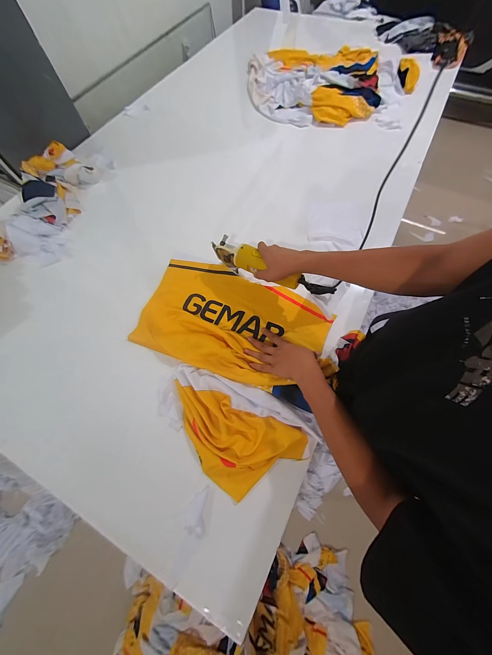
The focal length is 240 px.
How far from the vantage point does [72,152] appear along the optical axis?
0.940 metres

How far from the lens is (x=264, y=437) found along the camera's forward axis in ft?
1.592

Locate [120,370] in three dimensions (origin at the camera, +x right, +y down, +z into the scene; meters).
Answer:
(-0.358, 0.123, 0.682)

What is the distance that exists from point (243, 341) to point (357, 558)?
121.4 cm

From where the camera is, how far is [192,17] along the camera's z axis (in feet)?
4.419

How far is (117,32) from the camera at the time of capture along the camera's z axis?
3.807 feet

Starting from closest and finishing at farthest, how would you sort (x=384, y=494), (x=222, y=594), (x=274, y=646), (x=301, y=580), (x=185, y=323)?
1. (x=384, y=494)
2. (x=222, y=594)
3. (x=185, y=323)
4. (x=274, y=646)
5. (x=301, y=580)

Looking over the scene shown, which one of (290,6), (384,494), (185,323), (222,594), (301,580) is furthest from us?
(290,6)

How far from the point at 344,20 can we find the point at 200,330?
2161 millimetres

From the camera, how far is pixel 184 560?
0.418 m

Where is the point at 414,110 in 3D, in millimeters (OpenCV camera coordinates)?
(668, -861, 949)

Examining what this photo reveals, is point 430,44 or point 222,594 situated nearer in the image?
point 222,594

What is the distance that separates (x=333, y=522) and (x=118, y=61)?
8.305 feet

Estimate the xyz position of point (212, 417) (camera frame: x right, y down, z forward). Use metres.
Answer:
(-0.073, 0.197, 0.521)

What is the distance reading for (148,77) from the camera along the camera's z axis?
4.395 ft

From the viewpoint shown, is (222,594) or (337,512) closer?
(222,594)

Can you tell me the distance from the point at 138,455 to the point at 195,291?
1.385 ft

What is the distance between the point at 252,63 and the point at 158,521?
1745 mm

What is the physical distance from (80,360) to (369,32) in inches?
94.03

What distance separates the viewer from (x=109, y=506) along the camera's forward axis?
1.532 ft

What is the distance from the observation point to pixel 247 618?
392 millimetres

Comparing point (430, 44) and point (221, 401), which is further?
point (430, 44)

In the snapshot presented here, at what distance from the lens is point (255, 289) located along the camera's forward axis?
641mm
